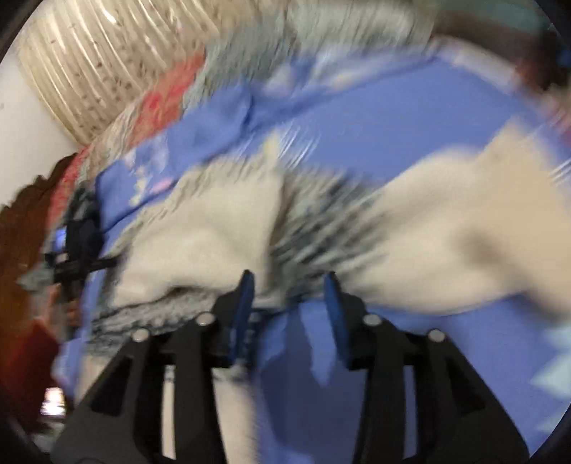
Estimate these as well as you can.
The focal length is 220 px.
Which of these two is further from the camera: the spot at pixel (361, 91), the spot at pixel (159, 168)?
the spot at pixel (159, 168)
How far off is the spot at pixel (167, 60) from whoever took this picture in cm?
79.0 centimetres
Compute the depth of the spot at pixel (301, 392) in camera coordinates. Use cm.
12.7 centimetres
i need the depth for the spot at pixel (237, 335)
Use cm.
7.7 centimetres
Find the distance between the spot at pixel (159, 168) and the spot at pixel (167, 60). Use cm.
86.7 centimetres
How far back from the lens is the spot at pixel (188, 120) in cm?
44.9 centimetres
